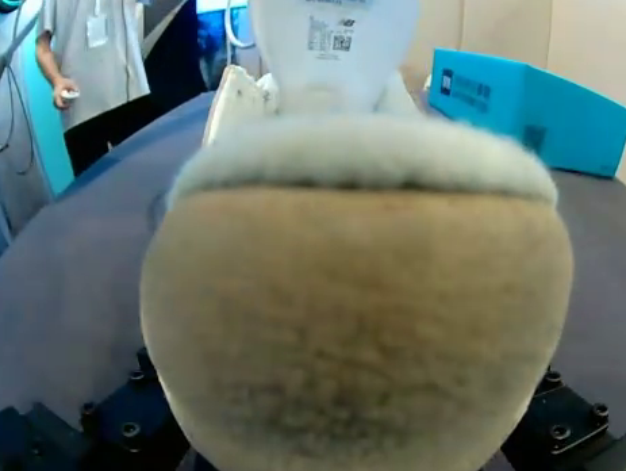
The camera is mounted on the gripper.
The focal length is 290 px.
- Camera-to-point at (471, 20) range? A rough figure will do. Don't use digits.
- one hundred thirty-one centimetres
- Now find how far the point at (559, 41) is from the point at (158, 150). A rough figure will do. Don't use digits.
- two hundred fifty-seven centimetres
- In terms of depth, which comes first from the camera: the point at (500, 29) or the point at (503, 65)?
- the point at (503, 65)
- Which of these is closer to the viewer: the point at (158, 150) or the point at (169, 125)?
- the point at (158, 150)
- Could you work out the distance between the point at (169, 125) and the point at (503, 65)? A rough figure will do. Don't use digits.
- sixty centimetres
- the depth at the point at (559, 41)? A rough figure will do. Don't use digits.
- one hundred fourteen centimetres
- How far back from the lens is the point at (552, 161)? A rough figure will do. Don't use digits.
- thirty centimetres
